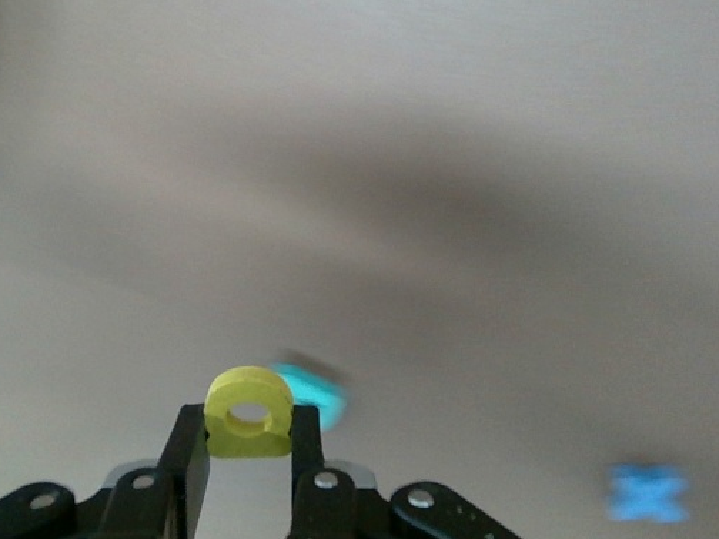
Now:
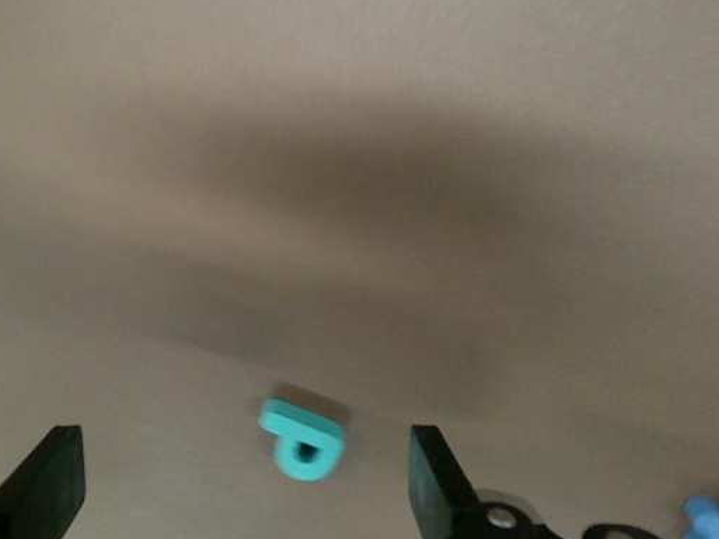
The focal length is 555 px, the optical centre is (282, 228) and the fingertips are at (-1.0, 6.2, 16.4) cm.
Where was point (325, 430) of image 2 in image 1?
[327, 390]
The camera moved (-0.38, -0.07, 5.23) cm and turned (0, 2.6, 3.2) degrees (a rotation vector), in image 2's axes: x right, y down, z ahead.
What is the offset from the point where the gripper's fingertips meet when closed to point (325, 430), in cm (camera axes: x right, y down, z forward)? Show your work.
Match in image 1: (327, 390)
Lens distortion: small
Corrected for the turn = (327, 390) rotated by (0, -2.6, -3.2) degrees = (311, 387)
Shift in y = 387 - 430 = -43 px
Pixels from centre = 387 - 228 = 159 px
Depth = (focal length * move down - pixels from centre * move ahead) / shift = (555 * (-0.07) - 159 * 5.23) / (-43) = (-38.85 - 831.57) / (-43) = -870.42 / (-43) = 20.2 cm
Right of the camera = (x - centre x) * depth / focal length = (325 - 282) * 20.2 / 555 = 1.6 cm
Down from the camera = (y - centre y) * depth / focal length = (430 - 228) * 20.2 / 555 = 7.4 cm
From the fingertips = (right, down, depth) - fingertips = (1.6, 7.4, 20.2) - (-1.0, 6.2, 16.4) = (2.6, 1.2, 3.8) cm
Between the fingers? no
